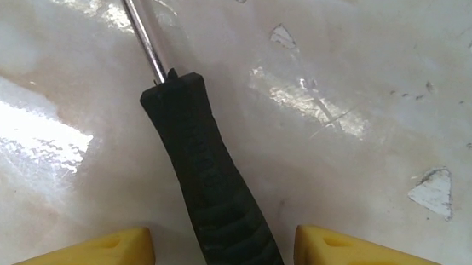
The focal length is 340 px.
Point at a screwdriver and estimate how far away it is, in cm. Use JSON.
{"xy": [220, 197], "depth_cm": 7.6}
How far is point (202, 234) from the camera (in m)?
0.078
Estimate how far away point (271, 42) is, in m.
0.087
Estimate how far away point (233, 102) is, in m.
0.089
